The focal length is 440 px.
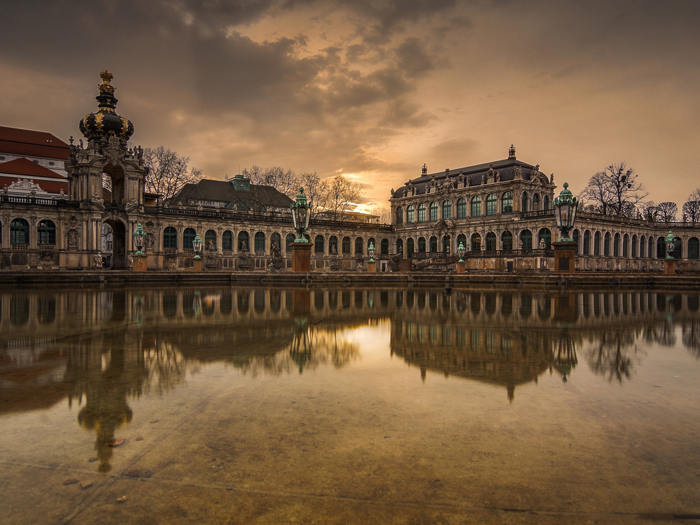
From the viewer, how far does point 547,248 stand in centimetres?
4794

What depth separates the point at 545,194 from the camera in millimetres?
56911

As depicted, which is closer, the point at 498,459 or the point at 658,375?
the point at 498,459

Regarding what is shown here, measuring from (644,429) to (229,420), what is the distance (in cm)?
329

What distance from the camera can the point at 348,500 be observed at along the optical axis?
2.50 meters

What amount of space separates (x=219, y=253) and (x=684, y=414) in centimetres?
5093

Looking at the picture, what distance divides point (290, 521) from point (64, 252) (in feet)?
153

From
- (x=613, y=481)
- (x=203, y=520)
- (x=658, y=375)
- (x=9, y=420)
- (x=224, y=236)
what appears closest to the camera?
(x=203, y=520)

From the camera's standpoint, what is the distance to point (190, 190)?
78007 mm

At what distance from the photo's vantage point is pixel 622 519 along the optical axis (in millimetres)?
2321

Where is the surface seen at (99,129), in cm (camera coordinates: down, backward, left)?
(-1362, -4525, 2562)

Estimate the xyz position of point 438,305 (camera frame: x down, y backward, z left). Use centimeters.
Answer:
(133, -1382, -275)

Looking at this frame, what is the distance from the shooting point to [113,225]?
46.1 meters

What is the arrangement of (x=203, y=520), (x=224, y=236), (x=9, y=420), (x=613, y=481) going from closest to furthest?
(x=203, y=520)
(x=613, y=481)
(x=9, y=420)
(x=224, y=236)

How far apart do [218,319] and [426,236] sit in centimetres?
5642

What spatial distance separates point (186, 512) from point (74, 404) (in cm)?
225

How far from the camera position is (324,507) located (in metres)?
2.42

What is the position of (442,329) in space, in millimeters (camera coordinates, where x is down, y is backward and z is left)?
(1293, -8625, -1801)

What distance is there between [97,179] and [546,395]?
157 ft

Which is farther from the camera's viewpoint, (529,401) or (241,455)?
(529,401)

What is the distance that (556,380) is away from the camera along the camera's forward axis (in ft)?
15.9

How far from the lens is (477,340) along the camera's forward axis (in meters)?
7.35

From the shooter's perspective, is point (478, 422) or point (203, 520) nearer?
point (203, 520)
